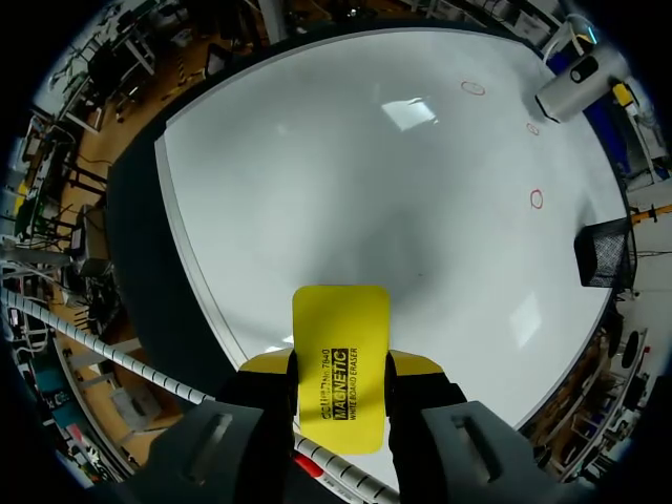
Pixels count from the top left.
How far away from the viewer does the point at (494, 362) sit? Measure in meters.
0.163

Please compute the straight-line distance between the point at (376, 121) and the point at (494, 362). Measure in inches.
10.3

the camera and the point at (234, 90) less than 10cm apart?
No

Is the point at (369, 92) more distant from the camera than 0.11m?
Yes

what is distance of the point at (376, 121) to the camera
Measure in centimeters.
17.8

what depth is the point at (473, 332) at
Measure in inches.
6.5

